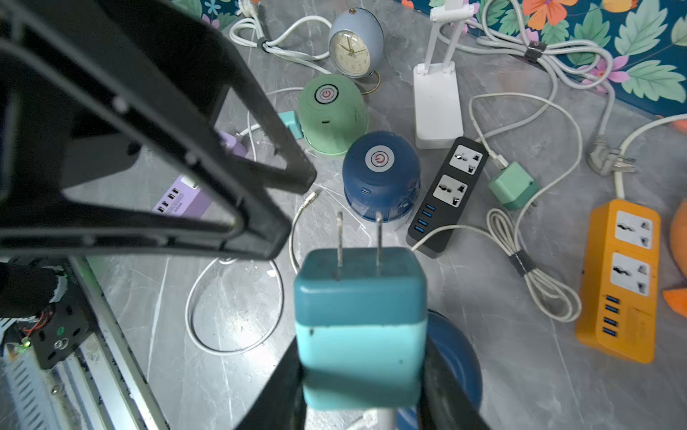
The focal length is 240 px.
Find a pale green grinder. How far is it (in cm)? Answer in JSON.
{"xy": [332, 115], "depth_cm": 27.8}
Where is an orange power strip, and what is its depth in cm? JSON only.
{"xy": [616, 321], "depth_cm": 24.1}
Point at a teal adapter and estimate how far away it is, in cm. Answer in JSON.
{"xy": [513, 187], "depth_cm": 30.3}
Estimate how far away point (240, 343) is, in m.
0.31
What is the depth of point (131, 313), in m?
0.34
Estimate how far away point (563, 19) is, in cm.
34.4
